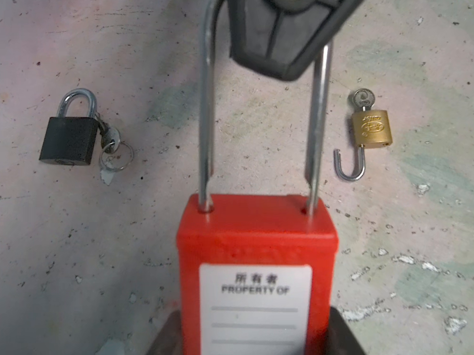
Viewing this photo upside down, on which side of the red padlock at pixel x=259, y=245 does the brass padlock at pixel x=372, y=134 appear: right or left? Left
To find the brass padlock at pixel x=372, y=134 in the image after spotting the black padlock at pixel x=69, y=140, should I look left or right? Right
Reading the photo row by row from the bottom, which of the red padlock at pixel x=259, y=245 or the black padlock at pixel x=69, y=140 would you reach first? The red padlock
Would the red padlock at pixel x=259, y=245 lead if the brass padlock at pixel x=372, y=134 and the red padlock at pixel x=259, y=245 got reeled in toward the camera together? Yes
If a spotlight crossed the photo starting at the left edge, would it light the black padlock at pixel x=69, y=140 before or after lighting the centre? Before
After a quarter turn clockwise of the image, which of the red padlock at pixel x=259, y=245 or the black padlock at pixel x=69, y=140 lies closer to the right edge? The black padlock
